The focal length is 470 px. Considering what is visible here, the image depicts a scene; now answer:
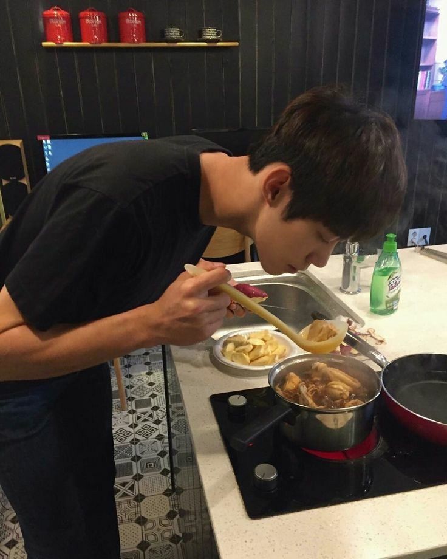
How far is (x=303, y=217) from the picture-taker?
0.80 m

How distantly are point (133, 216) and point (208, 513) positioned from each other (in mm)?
474

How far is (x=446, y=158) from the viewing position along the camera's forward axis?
11.9ft

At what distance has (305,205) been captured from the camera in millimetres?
787

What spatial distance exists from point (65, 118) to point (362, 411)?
281cm

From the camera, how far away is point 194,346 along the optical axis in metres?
1.19

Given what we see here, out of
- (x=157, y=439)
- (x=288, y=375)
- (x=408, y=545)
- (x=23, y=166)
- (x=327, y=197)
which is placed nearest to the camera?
(x=408, y=545)

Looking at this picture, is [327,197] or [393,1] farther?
[393,1]

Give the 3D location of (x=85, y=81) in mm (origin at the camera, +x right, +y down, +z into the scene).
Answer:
(-865, -1247, 2934)

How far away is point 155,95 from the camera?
305 centimetres

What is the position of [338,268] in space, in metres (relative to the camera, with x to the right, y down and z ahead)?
(0.42, -0.04, 1.69)

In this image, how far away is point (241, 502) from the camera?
72cm

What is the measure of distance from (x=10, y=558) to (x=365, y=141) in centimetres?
170

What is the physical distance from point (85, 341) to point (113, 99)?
2621 millimetres

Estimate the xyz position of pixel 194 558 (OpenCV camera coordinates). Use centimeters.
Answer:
(-7, 70, 117)

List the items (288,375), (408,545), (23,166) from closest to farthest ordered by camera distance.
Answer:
(408,545), (288,375), (23,166)

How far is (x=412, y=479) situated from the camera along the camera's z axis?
758 millimetres

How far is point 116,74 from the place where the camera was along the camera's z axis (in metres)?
2.96

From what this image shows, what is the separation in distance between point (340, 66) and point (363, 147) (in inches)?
112

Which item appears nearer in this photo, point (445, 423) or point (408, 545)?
point (408, 545)

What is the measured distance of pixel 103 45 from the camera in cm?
281

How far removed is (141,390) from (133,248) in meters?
1.82

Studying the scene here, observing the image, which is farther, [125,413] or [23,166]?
[23,166]
